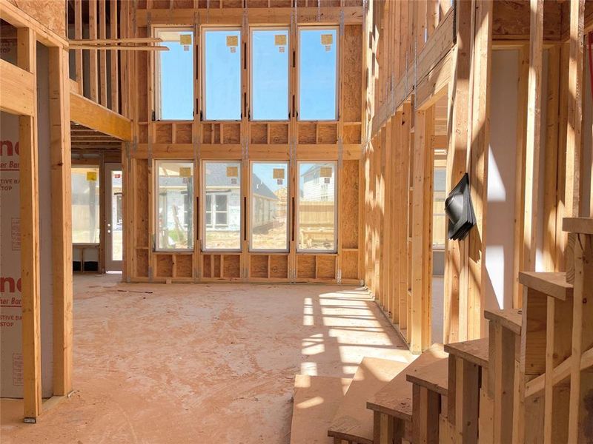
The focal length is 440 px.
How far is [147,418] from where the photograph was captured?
3629mm

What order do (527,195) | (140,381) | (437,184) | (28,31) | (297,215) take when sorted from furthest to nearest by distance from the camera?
(437,184) > (297,215) > (140,381) > (28,31) > (527,195)

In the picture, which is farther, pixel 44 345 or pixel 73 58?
pixel 73 58

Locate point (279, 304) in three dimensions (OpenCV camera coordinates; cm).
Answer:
(-30, 151, 797)

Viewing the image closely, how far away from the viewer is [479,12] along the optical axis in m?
3.30

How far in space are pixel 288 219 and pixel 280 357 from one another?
544cm

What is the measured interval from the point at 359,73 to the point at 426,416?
29.4 feet

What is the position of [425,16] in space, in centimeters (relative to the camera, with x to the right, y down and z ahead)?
(145, -232, 492)

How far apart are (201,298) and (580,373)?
7815 mm

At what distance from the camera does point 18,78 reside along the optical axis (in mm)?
3260

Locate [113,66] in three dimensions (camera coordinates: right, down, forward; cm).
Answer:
(-407, -347, 969)

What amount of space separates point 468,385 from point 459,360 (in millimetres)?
119

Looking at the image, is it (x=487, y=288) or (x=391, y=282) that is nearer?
(x=487, y=288)

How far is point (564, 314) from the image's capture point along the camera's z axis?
1.37m

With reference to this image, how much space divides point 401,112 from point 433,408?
447cm

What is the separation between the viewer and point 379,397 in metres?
2.76

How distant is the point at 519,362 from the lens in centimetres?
160

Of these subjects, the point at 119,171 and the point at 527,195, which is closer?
the point at 527,195

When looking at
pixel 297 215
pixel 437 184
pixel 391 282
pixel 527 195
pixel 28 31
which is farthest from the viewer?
pixel 437 184

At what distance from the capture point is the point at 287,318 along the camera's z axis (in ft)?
22.8

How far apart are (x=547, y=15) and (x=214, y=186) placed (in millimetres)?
7989

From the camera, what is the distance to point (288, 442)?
3.20 meters

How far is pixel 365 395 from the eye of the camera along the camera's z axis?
335 cm
